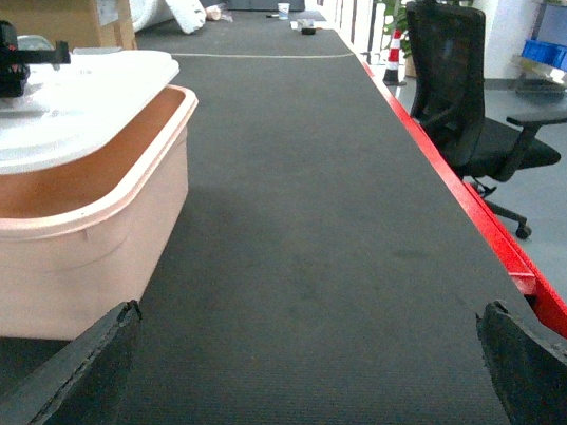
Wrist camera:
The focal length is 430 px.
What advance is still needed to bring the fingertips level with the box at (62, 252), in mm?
163 millimetres.
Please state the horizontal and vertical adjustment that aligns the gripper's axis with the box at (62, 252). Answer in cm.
Left 15.4 centimetres; down 9.6 centimetres.
